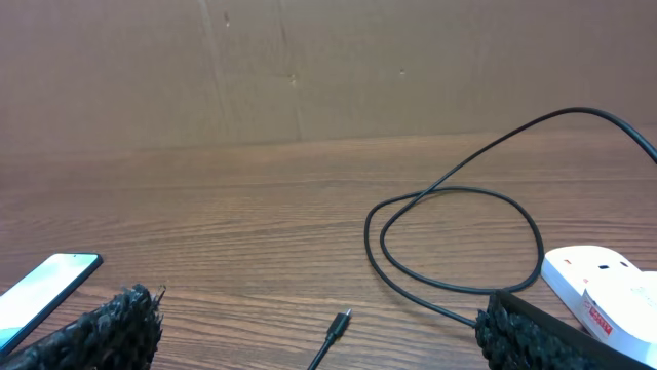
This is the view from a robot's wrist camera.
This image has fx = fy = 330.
In the camera's image, would moving the white adapter at (606, 291) straight to the right head it toward the phone at (33, 298)?
no
Would denying that the white adapter at (606, 291) is to the left of the phone at (33, 298) be a mistake?
no
A list sorted from nearest to farthest from the camera puts the white adapter at (606, 291) before the phone at (33, 298). Is that order wrong or correct?
correct
